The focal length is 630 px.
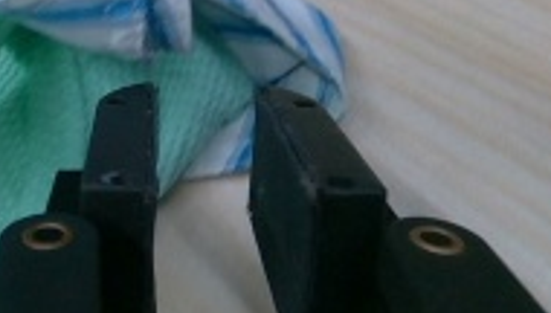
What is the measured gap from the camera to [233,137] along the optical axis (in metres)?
0.131

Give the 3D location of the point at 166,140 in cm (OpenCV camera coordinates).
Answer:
(-2.1, -0.3, 12.1)

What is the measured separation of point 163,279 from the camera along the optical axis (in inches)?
5.22

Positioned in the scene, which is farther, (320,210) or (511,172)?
(511,172)

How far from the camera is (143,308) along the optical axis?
7.6cm

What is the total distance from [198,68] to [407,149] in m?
0.051

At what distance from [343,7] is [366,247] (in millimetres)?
98

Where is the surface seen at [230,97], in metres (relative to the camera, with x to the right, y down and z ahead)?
(-0.009, -0.012, 0.129)

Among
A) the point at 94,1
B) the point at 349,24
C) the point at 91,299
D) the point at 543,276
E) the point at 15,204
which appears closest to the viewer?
the point at 91,299

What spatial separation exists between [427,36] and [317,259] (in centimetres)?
9.8

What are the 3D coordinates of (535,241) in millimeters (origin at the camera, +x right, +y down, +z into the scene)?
(50, 16, 141)

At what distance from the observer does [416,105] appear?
152 mm

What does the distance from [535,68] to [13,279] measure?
0.132 metres

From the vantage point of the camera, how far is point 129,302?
0.075 metres

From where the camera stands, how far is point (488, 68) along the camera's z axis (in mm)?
156

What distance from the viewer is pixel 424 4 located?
0.535 feet

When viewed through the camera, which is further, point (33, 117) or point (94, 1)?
point (33, 117)

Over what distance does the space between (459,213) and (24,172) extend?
0.293 ft

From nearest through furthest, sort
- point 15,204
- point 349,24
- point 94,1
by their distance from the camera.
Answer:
point 94,1, point 15,204, point 349,24

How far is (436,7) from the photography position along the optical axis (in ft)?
0.535

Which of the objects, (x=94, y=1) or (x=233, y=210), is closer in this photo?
(x=94, y=1)

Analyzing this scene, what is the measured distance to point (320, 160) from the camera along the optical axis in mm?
80
